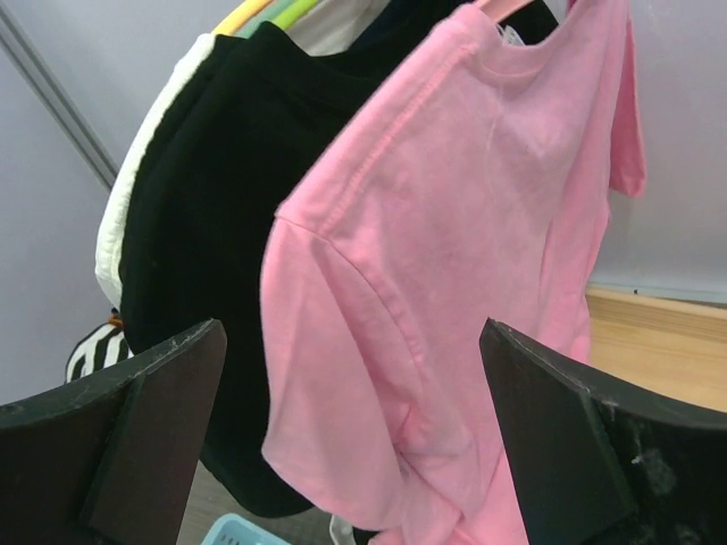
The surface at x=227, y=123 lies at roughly 8.2 inches from the camera.
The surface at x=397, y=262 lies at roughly 9.4 inches from the camera.
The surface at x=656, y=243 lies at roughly 23.9 inches from the camera.
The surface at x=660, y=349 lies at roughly 22.6 inches from the camera.
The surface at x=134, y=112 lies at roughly 27.5 inches from the camera.
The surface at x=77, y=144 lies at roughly 29.7 inches from the camera.
